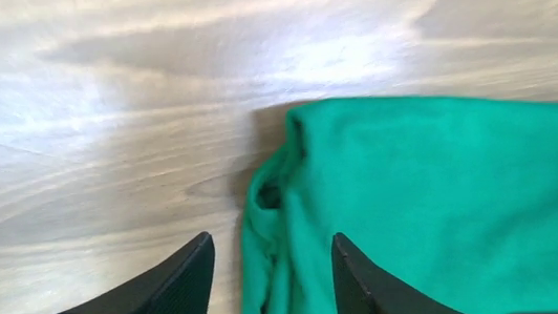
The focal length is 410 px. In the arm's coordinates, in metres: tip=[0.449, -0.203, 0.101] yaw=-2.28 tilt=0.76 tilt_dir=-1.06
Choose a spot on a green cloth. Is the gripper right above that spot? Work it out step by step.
Green cloth: at (443, 195)
Spot straight below the gripper: (230, 201)
Error right in the image ≈ 0.130 m
Error up in the image ≈ -0.002 m
Image right, in the arm's axes = (cos(yaw), sin(yaw)) = (cos(-2.28), sin(-2.28)) = (-0.651, -0.759)
Image up, in the arm's axes = (-sin(yaw), cos(yaw)) = (0.759, -0.651)
Move = error right × image right + error up × image up = 0.130 × (-0.651, -0.759) + (-0.002) × (0.759, -0.651) = (-0.086, -0.097) m
Target = tip + move = (0.449, -0.203) + (-0.086, -0.097) = (0.363, -0.300) m
Distance to move = √((-0.086)² + (-0.097)²) = 0.130 m
Lined up (within 0.02 m)? 0.130 ≥ 0.02, so no
